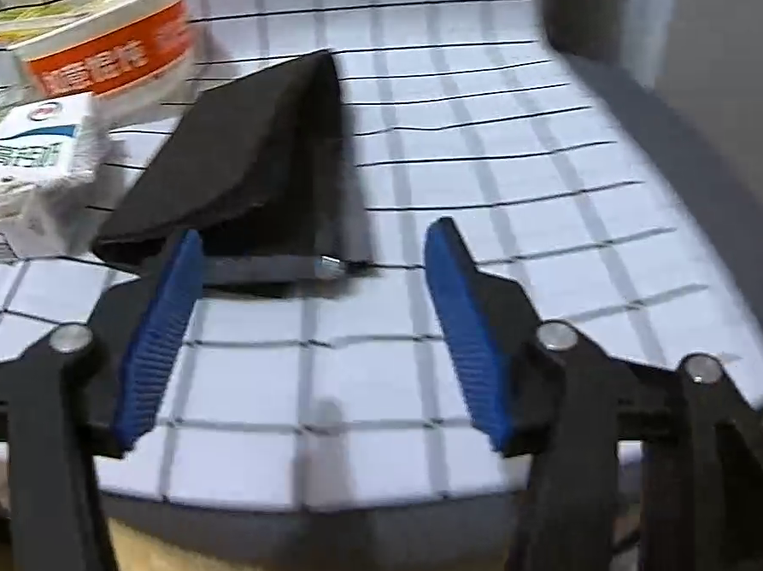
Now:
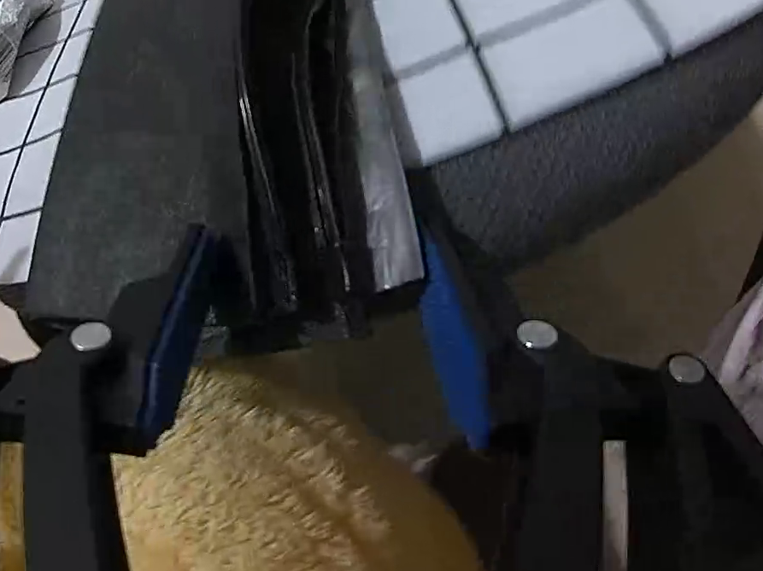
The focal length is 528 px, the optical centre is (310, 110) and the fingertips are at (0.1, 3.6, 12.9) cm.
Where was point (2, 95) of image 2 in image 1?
[58, 252]
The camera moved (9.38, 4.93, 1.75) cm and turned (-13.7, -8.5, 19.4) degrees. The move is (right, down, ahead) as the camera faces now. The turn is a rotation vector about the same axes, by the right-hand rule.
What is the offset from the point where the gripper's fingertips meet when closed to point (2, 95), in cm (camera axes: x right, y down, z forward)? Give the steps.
Same point in image 1: (58, 252)
Lens distortion: too large to triangulate
Estimated depth ≈ 24.1 cm
Right of the camera ≈ -16.0 cm
Down from the camera ≈ -0.8 cm
From the fingertips = (right, down, depth) - fingertips = (-16.0, -0.8, 24.1) - (0.1, 3.6, 12.9) = (-16.1, -4.4, 11.2) cm
Is that point where the fingertips would close? no
